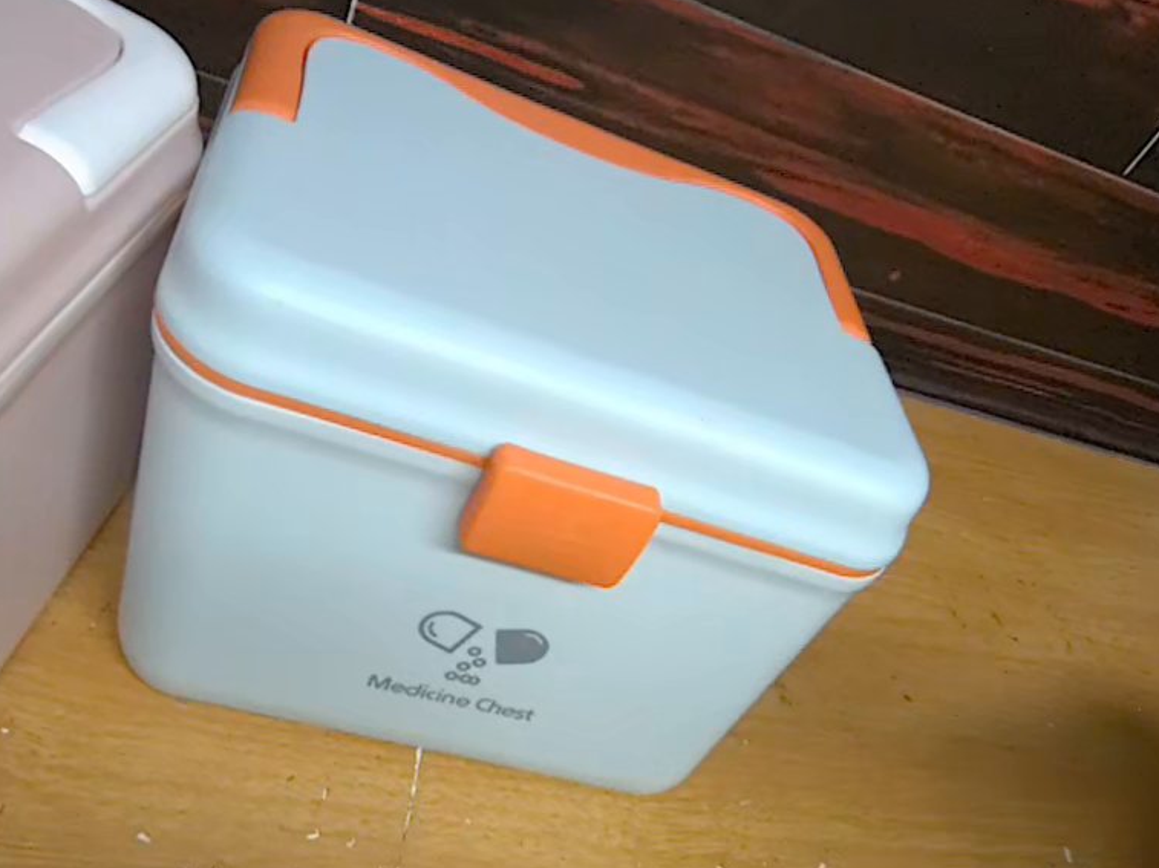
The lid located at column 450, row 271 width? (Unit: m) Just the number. 0.202
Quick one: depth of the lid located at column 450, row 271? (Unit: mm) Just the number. 256
